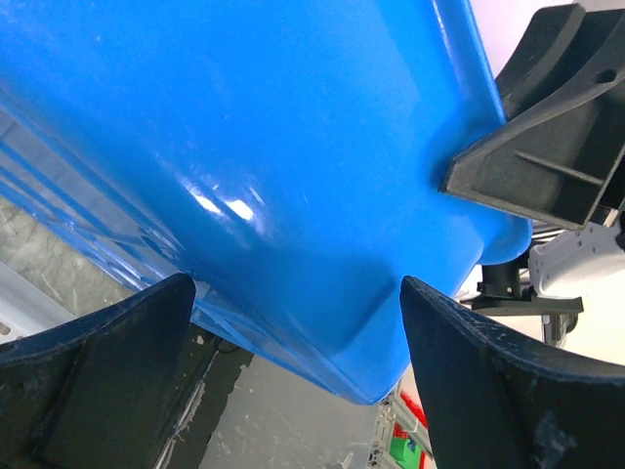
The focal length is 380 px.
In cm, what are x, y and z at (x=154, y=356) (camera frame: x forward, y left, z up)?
(11.1, 4.6, -3.5)

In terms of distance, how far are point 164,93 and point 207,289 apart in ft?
0.229

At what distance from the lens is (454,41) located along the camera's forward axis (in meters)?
0.141

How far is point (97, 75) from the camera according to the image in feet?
0.291

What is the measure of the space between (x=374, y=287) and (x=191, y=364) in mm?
364

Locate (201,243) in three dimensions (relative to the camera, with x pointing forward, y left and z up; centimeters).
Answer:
(11.2, 3.2, -0.2)

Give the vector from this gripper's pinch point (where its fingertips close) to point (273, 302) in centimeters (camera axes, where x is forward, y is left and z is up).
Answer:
(-1.6, 1.4, -0.4)

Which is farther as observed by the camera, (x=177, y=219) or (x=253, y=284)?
(x=253, y=284)

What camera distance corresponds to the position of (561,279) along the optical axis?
1.343 feet

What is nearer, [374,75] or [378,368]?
[374,75]

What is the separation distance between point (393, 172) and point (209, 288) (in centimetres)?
8.2

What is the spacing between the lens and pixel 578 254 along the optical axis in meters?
0.372

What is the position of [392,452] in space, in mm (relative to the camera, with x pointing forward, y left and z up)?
(802, -171, -456)

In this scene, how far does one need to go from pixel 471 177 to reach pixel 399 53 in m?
0.055

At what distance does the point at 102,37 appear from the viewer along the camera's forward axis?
8.8 cm

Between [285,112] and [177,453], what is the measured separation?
431mm

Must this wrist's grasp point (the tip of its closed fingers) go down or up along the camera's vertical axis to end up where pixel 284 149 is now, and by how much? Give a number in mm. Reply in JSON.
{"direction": "up", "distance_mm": 47}

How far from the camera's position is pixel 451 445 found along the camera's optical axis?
96mm

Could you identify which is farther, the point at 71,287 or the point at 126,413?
the point at 71,287

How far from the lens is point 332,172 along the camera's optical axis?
5.29 inches

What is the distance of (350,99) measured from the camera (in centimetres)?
13.0

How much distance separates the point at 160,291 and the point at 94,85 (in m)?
0.060

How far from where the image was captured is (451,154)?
6.30 inches

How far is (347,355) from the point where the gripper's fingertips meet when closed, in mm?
32

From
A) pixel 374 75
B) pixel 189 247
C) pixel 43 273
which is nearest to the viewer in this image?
pixel 189 247

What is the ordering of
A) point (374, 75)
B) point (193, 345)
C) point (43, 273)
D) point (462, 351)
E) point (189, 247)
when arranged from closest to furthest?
point (462, 351) < point (189, 247) < point (374, 75) < point (43, 273) < point (193, 345)

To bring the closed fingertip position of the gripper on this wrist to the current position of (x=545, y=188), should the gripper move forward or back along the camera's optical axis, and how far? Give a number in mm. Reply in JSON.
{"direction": "forward", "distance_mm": 21}
